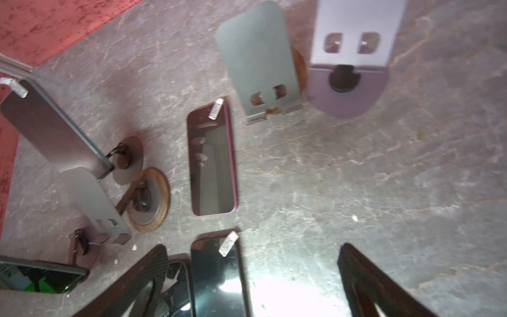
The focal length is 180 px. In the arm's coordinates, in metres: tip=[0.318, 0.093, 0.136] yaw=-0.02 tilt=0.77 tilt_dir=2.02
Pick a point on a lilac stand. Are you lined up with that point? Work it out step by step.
Lilac stand: at (356, 33)
Spot straight below the gripper: (292, 221)
Error right in the picture ≈ 0.073 m
Error up in the picture ≈ 0.145 m
Picture right, in the arm's axes = (cos(yaw), sin(yaw)) = (cos(-0.02), sin(-0.02)) = (1.000, -0.020)
Picture up, in the arm's axes = (-sin(yaw), cos(yaw)) = (0.020, 1.000)
Move = error right · picture right + error up · picture up = 0.073 · (1.000, -0.020) + 0.145 · (0.020, 1.000) = (0.076, 0.144) m
Goal = tip + move = (0.318, 0.093) + (0.076, 0.144) = (0.394, 0.237) m
Distance to move = √(0.076² + 0.144²) = 0.163 m
Lined up (within 0.02 m)? 0.163 ≥ 0.02, so no
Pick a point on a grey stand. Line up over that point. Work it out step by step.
Grey stand: at (257, 55)
Spot straight below the gripper: (292, 221)
Error right in the picture ≈ -0.012 m
Error up in the picture ≈ 0.158 m
Picture right, in the arm's axes = (cos(yaw), sin(yaw)) = (cos(-0.02), sin(-0.02)) = (1.000, -0.020)
Picture up, in the arm's axes = (-sin(yaw), cos(yaw)) = (0.020, 1.000)
Move = error right · picture right + error up · picture up = -0.012 · (1.000, -0.020) + 0.158 · (0.020, 1.000) = (-0.009, 0.158) m
Goal = tip + move = (0.318, 0.093) + (-0.009, 0.158) = (0.309, 0.251) m
Distance to move = √((-0.009)² + 0.158²) = 0.158 m
Lined up already (within 0.02 m)? 0.158 ≥ 0.02, so no
